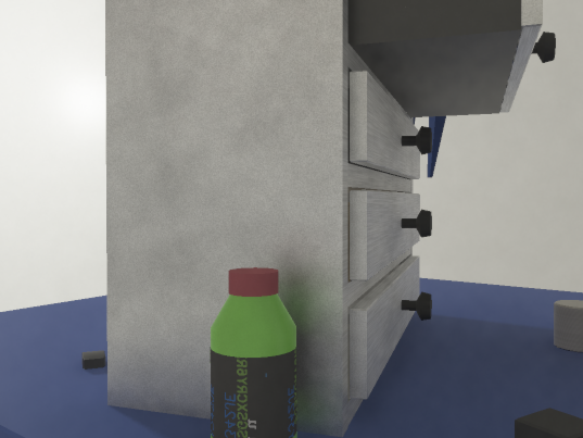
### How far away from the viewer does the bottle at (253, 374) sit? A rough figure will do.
Depth: 31 cm.

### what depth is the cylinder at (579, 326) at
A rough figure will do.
56 cm.

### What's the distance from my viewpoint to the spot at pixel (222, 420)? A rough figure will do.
Depth: 32 cm.

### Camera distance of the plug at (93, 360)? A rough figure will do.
Its depth is about 51 cm.

